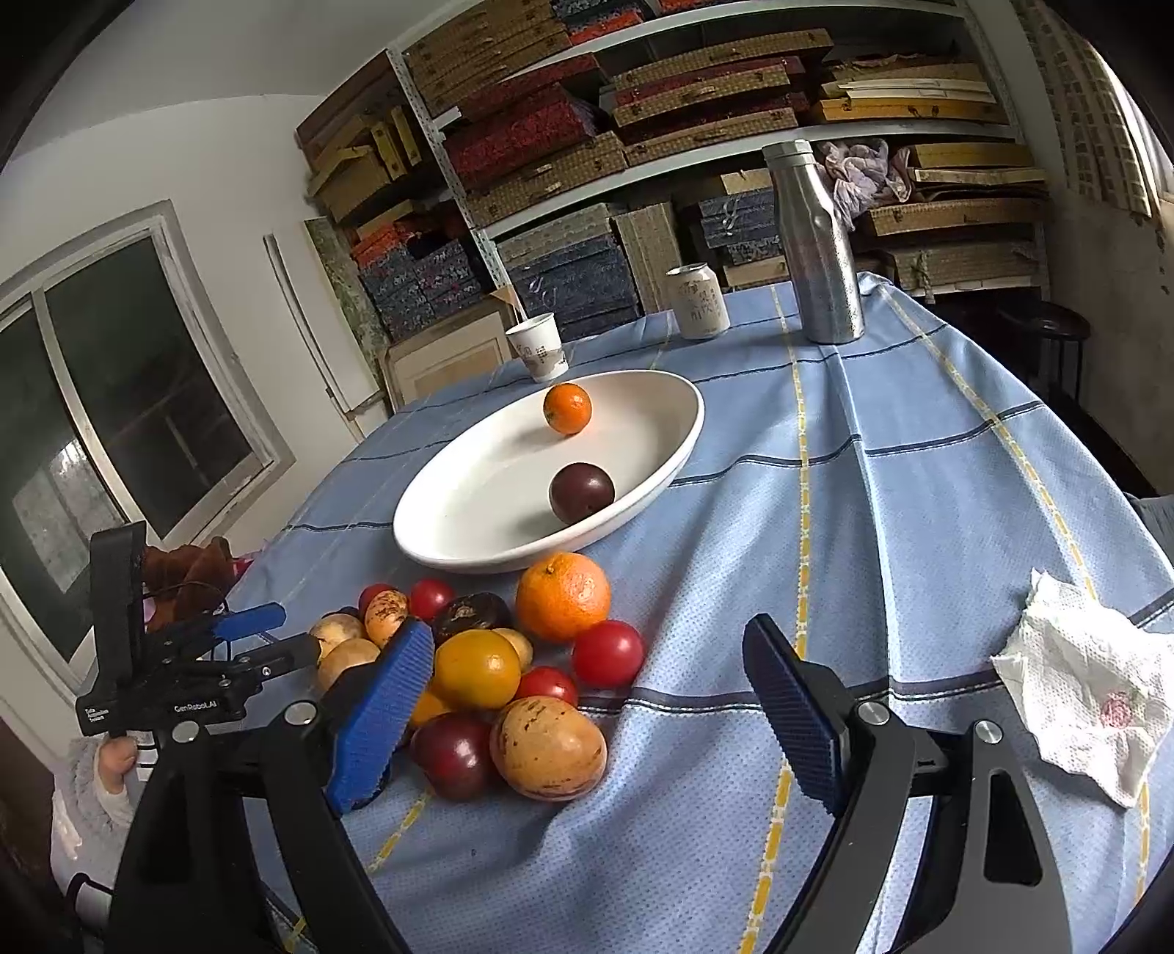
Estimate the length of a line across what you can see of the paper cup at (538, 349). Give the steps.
Real span ≈ 6.2 cm
Endpoints: (518, 356), (561, 342)
Span in the image = sqrt((561 - 518)^2 + (356 - 342)^2) = 45 px
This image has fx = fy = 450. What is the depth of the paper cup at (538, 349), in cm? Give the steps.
Distance from the camera = focal length * real span / span in the image = 450 * 6.2 / 45 = 62.0 cm
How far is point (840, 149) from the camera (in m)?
0.863
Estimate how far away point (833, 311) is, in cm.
37.1
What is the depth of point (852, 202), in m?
0.861
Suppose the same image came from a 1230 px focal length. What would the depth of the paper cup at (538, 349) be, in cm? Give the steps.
Distance from the camera = focal length * real span / span in the image = 1230 * 6.2 / 45 = 169.5 cm
